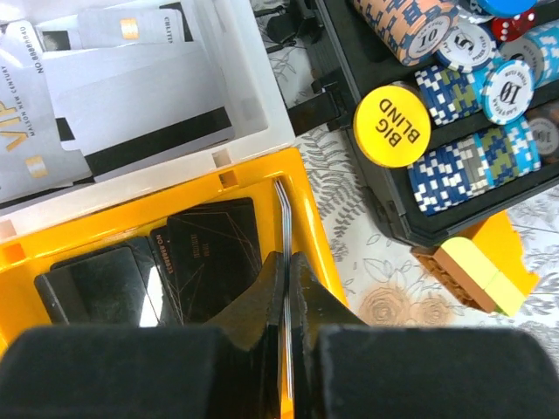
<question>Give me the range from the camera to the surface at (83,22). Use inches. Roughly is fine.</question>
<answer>9 in</answer>
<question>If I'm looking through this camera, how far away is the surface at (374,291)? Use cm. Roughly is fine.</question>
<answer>28 cm</answer>
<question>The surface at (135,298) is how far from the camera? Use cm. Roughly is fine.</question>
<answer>25 cm</answer>
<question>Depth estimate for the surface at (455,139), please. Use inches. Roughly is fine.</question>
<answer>10 in</answer>
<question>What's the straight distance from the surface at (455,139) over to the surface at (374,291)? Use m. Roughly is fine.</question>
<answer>0.12 m</answer>
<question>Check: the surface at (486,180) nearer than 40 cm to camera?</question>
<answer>yes</answer>
